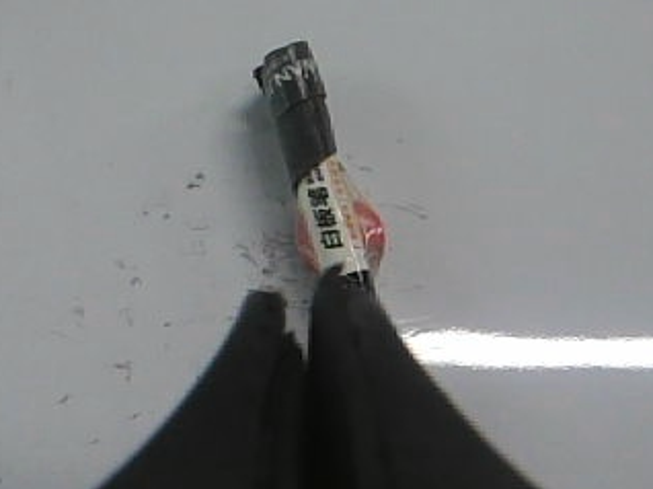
point-to-point distance the surface at (x=54, y=399)–the marker at (x=321, y=196) (cm):
11.1
distance from the surface at (x=514, y=163) to the surface at (x=83, y=463) (cm):
17.7
the surface at (x=551, y=286) ↔ the surface at (x=534, y=9) distance (cm):
10.1
